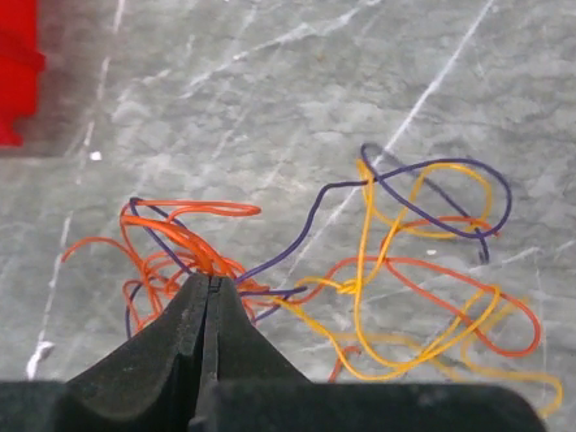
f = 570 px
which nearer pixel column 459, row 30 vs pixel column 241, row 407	Pixel column 241, row 407
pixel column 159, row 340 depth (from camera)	3.7 in
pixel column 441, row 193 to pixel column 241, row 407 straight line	10.4 in
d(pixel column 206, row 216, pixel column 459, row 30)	6.4 in
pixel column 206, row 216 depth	12.5 in
